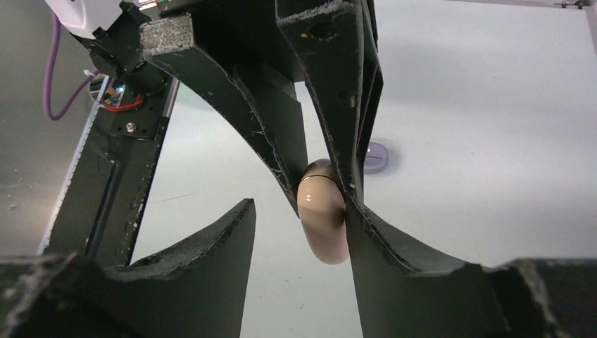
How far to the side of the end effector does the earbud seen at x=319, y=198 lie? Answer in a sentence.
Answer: It comes to 0.9 centimeters to the right.
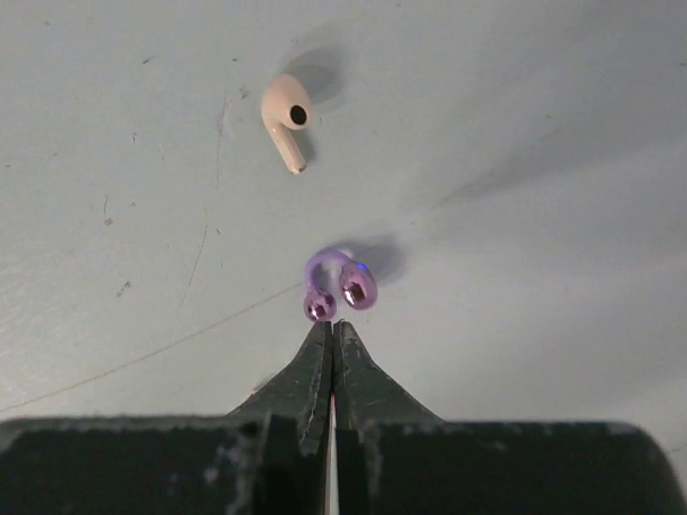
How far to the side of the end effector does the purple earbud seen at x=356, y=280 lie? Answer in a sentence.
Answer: It comes to 0.8 centimeters to the right.
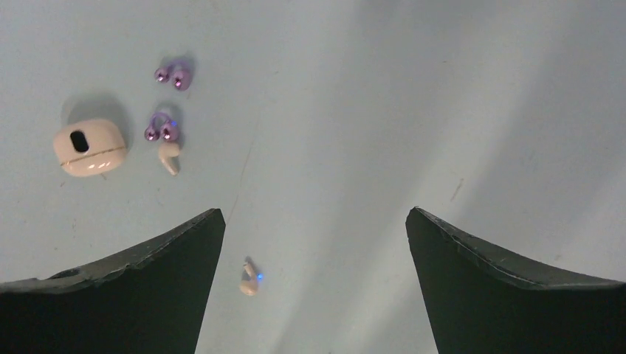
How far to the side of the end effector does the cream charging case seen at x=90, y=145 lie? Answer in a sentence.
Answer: It comes to 18.6 centimeters to the left.
